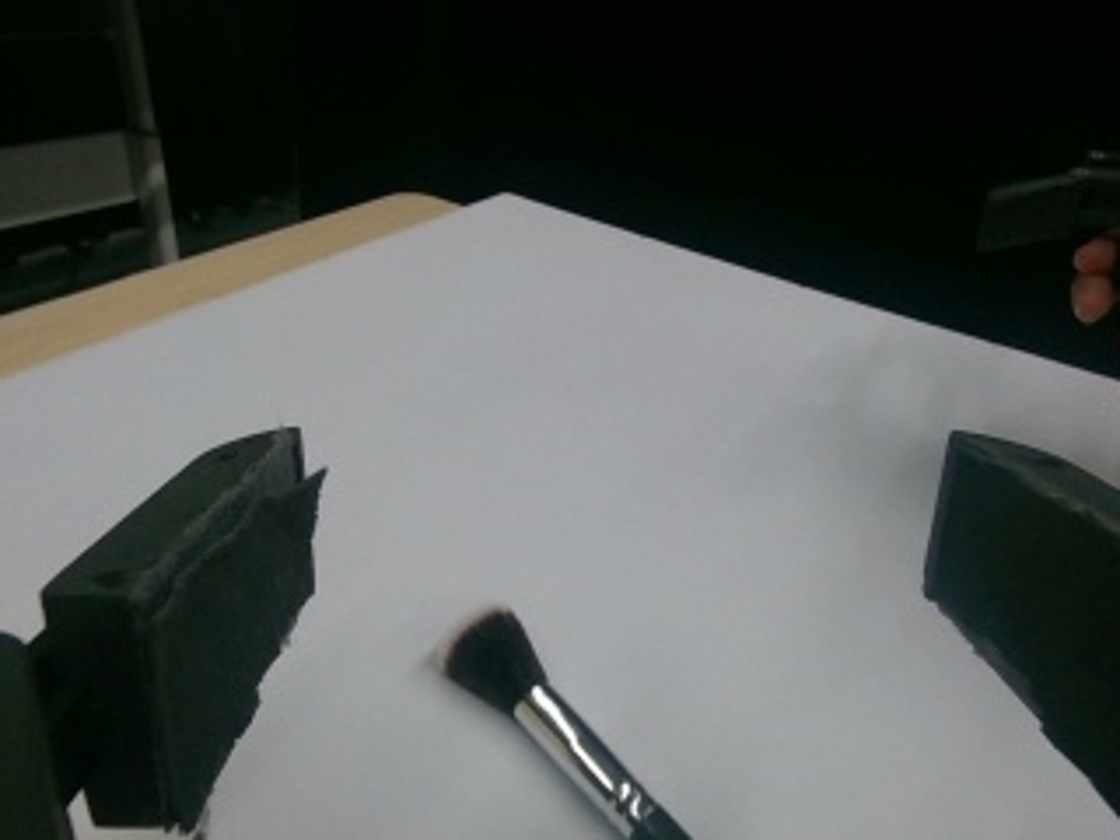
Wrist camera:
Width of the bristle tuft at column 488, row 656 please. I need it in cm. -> 2.7 cm
